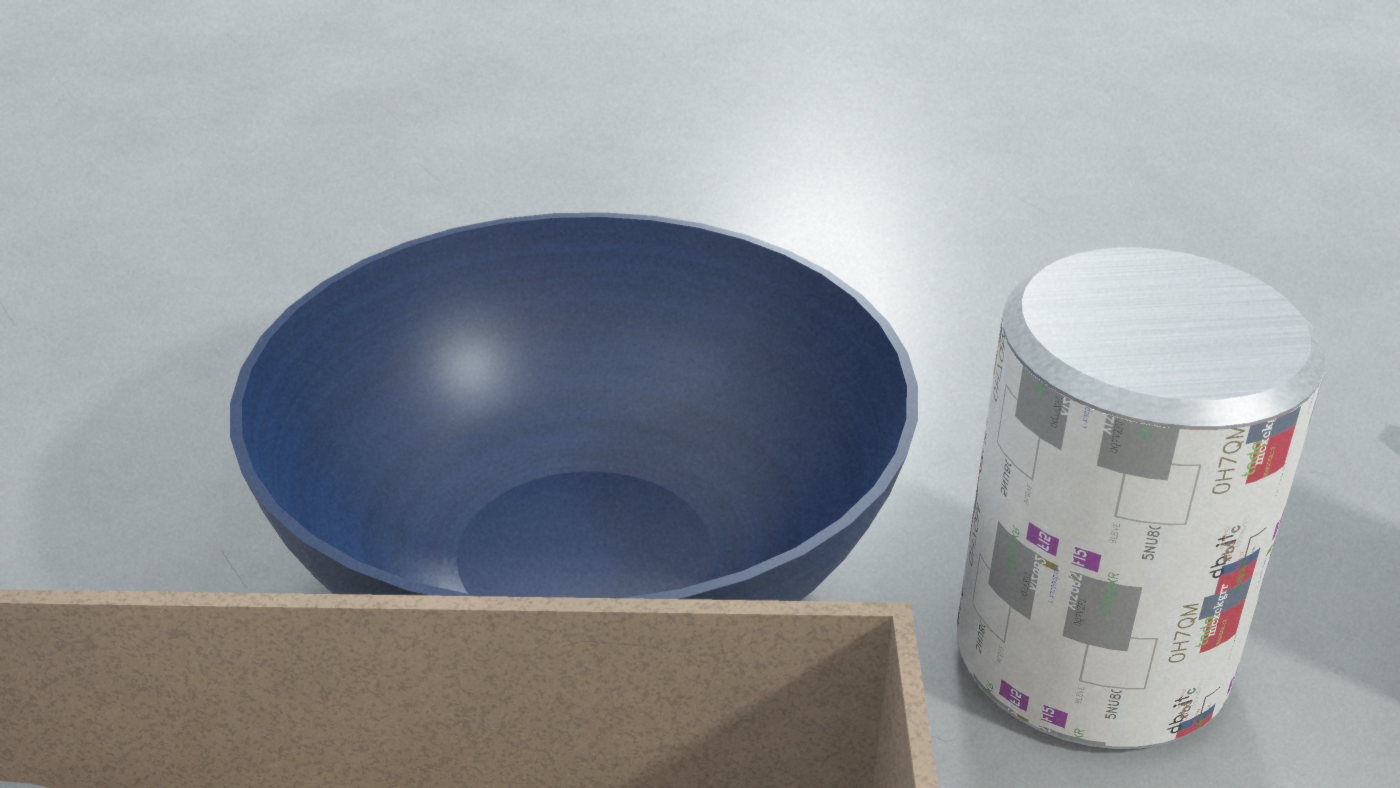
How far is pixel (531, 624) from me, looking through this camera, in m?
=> 0.340
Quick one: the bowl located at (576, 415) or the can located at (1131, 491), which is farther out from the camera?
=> bowl
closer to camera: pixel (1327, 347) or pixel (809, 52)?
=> pixel (1327, 347)
